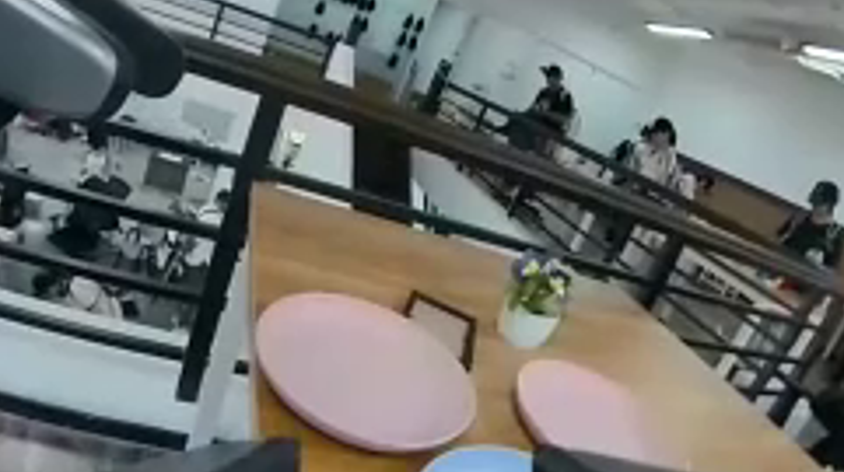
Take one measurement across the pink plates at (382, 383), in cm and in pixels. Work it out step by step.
Actual span ~ 24.4 cm
Endpoints: (256, 321), (469, 427)
Span in the image = sqrt((469 - 256)**2 + (427 - 321)**2) = 238 px
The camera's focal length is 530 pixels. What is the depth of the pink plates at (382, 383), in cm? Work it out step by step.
Distance from the camera = focal length * actual span / span in the image = 530 * 24.4 / 238 = 54.3 cm
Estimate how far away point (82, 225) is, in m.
3.451
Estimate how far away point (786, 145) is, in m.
5.152
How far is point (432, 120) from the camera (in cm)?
120.1
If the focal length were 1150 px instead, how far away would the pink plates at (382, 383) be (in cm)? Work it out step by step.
Distance from the camera = focal length * actual span / span in the image = 1150 * 24.4 / 238 = 117.9 cm
